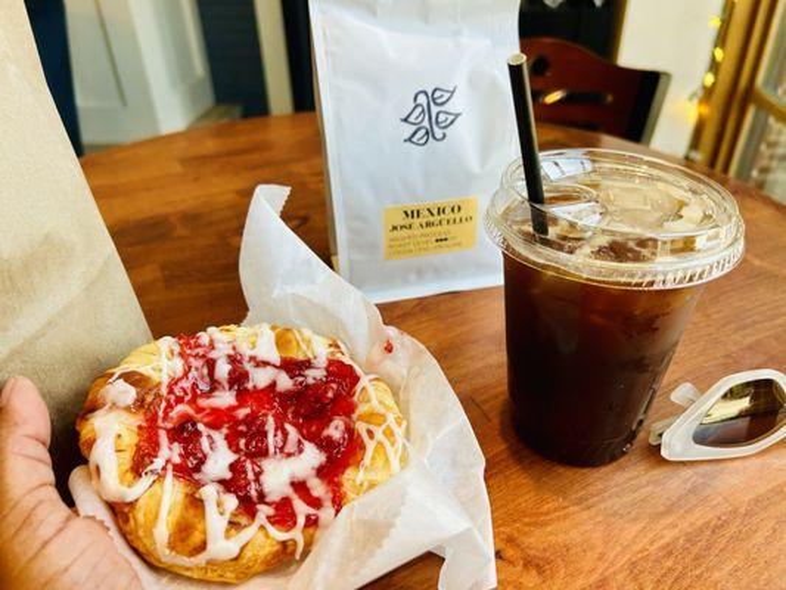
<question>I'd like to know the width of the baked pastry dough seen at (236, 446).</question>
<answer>12.0 cm</answer>
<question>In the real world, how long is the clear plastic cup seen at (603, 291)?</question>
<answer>12.1 cm</answer>
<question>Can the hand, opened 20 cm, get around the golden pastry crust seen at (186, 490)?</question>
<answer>yes</answer>
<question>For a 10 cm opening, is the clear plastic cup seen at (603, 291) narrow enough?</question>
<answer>yes</answer>
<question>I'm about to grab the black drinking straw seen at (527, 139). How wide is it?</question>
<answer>0.7 cm</answer>
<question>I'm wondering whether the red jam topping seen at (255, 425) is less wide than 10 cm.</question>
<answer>yes</answer>
